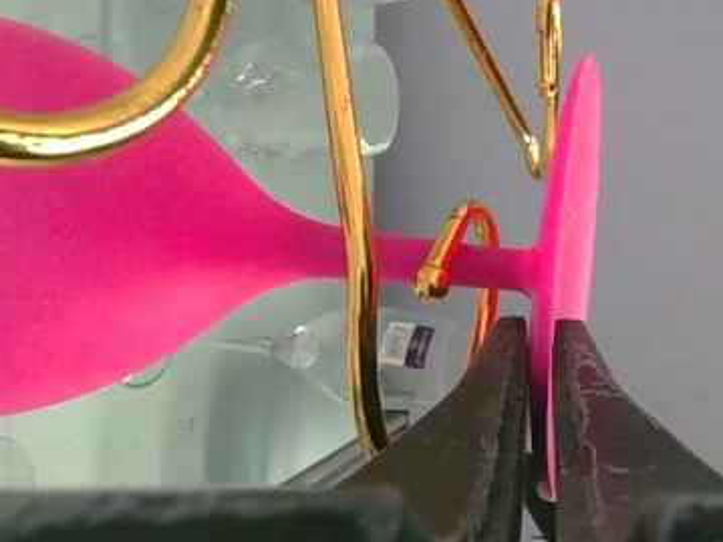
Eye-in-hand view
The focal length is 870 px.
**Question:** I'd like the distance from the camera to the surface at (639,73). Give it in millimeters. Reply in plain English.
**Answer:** The surface at (639,73) is at a depth of 819 mm.

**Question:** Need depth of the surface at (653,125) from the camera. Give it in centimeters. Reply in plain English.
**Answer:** From where the picture was taken, the surface at (653,125) is about 81.9 cm away.

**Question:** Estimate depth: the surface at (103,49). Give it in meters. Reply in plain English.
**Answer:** Along the camera's viewing axis, the surface at (103,49) is 0.548 m out.

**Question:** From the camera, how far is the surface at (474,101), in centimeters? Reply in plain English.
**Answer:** The surface at (474,101) lies at roughly 90.1 cm from the camera.

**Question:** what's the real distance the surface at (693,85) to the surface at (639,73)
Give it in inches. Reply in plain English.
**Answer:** Measured in 3D, the distance from the surface at (693,85) to the surface at (639,73) is 2.2 in.

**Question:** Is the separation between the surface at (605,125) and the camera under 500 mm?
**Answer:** No

